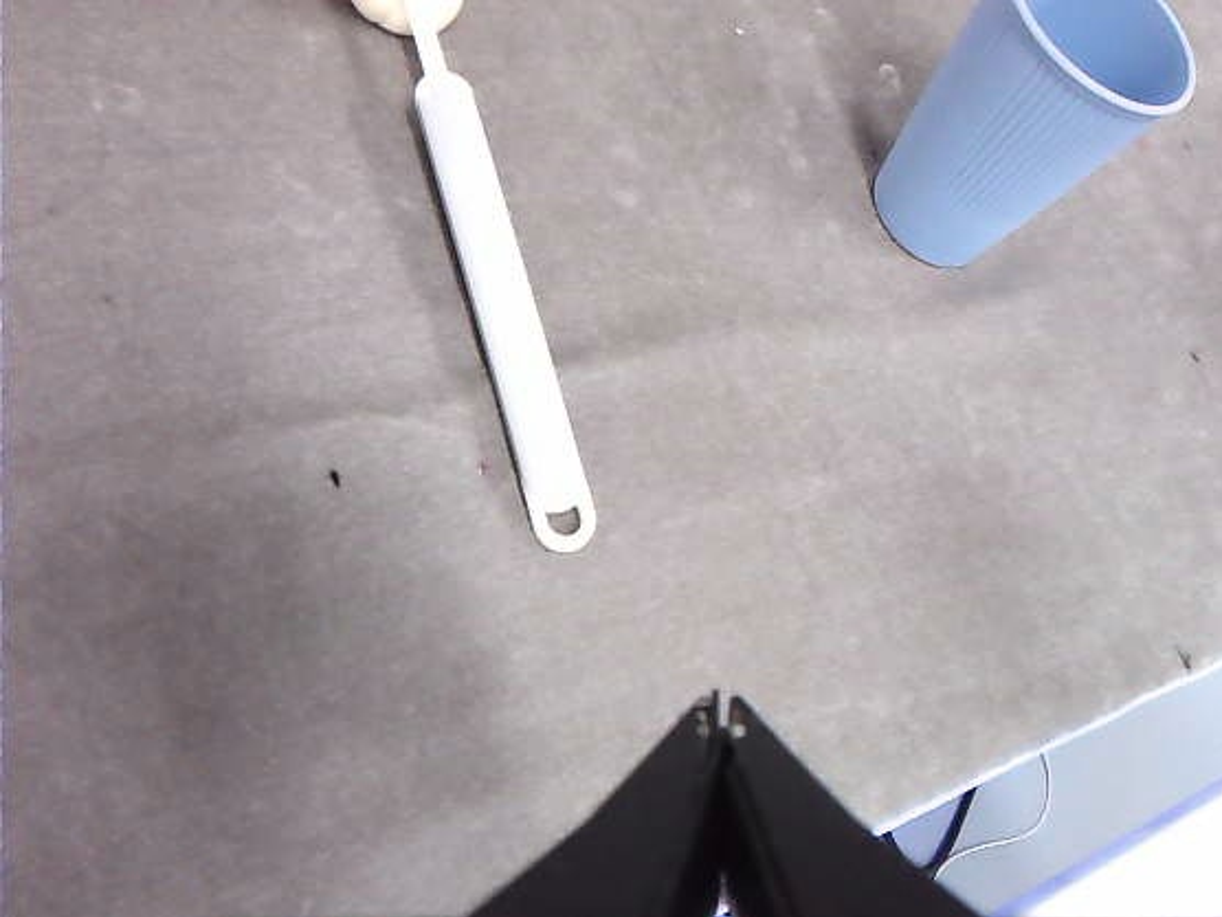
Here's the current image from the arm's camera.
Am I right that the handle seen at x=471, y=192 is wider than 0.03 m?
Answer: No.
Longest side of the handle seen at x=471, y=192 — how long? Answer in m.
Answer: Roughly 0.167 m.
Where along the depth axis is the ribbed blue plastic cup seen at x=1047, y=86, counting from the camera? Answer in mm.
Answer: Roughly 324 mm.
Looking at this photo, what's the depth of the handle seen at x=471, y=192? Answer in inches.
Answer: Roughly 12.7 in.
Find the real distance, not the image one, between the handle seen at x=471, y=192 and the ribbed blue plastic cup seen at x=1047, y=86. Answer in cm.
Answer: Roughly 18.9 cm.
